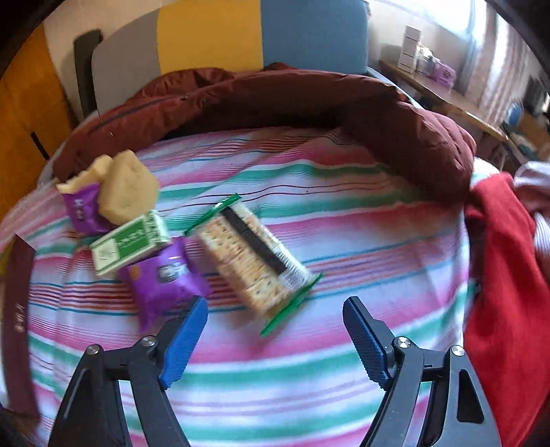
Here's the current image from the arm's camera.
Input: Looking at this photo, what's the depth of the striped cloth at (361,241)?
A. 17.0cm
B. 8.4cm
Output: A. 17.0cm
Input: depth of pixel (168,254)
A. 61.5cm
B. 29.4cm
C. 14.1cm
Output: C. 14.1cm
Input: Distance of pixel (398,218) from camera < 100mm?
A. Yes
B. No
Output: B. No
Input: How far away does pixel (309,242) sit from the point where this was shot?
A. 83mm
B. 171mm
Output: B. 171mm
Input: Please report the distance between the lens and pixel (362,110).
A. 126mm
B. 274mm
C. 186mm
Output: C. 186mm
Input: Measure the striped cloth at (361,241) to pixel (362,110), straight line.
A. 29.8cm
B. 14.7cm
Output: B. 14.7cm
